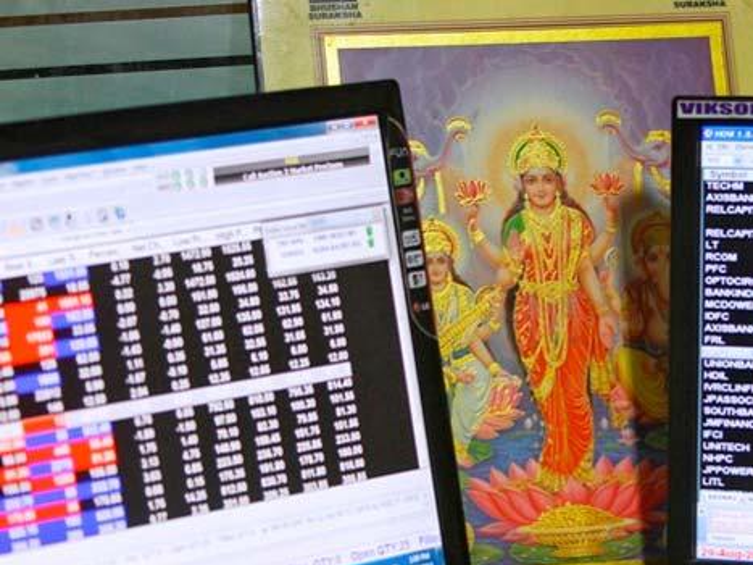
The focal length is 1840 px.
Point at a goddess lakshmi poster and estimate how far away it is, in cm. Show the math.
Location: (549, 280)
Endpoints: (534, 47), (573, 560)
Apparent size = sqrt((573 - 534)^2 + (560 - 47)^2) = 514 px
Physical size: about 34.0 cm
Depth = focal length * physical size / apparent size = 1840 * 34.0 / 514 = 121.7 cm
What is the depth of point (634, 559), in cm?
120.5
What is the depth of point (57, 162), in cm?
103.7
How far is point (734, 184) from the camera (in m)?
1.104
